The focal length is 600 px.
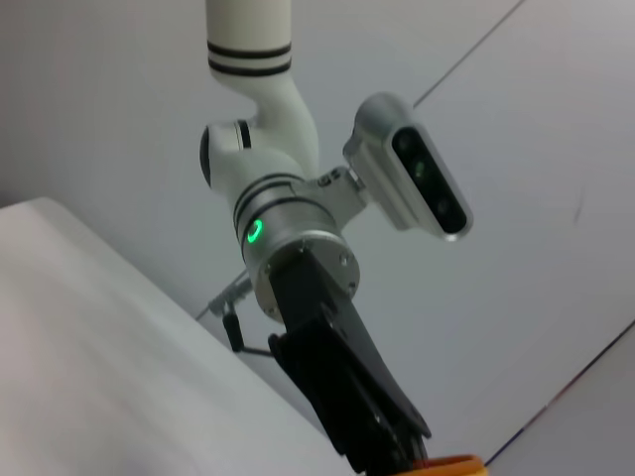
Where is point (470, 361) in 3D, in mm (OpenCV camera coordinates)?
(208, 173, 857)

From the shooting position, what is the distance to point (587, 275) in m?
0.842

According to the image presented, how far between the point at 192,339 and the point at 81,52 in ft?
1.210

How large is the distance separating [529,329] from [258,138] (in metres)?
0.582

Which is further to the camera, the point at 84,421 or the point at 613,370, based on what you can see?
the point at 613,370

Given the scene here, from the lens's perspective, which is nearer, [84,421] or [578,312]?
[84,421]

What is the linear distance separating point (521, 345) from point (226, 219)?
0.450 metres

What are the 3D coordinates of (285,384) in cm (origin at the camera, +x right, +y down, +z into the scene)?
(-5.4, 20.2, 83.8)

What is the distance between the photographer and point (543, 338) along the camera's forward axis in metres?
0.860

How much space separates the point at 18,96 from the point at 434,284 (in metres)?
0.573

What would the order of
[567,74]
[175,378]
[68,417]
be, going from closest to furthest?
[68,417]
[175,378]
[567,74]

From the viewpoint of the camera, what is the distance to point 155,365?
2.053 feet

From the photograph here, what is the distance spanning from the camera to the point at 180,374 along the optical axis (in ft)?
2.134

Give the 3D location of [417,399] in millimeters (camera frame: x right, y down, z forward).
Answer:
(133, 229, 862)

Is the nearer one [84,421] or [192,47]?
[84,421]

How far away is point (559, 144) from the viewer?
0.789m

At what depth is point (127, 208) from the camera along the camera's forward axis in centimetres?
77.0

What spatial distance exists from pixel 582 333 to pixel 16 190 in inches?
30.82

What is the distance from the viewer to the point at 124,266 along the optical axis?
76.5 centimetres

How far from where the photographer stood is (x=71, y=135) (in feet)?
2.429

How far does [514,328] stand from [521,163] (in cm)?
23.4

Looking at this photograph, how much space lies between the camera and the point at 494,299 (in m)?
0.837

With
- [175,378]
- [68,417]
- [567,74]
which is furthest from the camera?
[567,74]
